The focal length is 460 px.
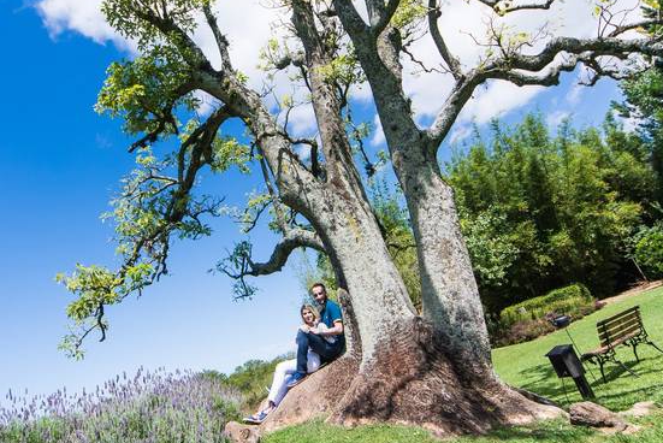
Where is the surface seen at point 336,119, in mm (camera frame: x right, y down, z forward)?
(39, -1965, 8804)

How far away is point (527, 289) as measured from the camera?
31.0 meters

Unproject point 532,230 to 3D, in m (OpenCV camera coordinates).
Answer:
(11.39, 0.35, 29.07)

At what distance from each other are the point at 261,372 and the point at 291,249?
31.4 ft

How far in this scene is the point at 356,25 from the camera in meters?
7.21

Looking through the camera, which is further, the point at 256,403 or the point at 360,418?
the point at 256,403

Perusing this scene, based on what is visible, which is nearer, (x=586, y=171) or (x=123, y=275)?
(x=123, y=275)

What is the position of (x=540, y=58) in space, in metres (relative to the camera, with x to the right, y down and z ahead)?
(3.02, -2.44, 7.14)

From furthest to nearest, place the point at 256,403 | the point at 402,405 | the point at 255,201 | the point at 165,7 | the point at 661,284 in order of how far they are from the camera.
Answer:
the point at 661,284 > the point at 256,403 > the point at 255,201 > the point at 165,7 > the point at 402,405

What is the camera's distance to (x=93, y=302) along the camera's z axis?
26.8 feet

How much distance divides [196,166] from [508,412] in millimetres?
7239

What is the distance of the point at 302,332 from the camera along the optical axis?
9202mm

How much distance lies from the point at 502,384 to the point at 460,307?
1208 millimetres

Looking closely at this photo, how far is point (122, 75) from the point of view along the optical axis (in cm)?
831

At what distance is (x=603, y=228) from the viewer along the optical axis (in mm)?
29645

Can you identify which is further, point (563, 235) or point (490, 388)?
point (563, 235)

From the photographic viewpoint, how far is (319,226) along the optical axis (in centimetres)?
813

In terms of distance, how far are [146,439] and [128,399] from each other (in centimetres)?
129

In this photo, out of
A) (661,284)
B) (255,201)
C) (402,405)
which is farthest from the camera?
(661,284)

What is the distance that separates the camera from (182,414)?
200 inches

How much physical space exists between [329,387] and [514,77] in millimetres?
5789

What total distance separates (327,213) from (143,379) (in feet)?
12.5

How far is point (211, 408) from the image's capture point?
6860mm
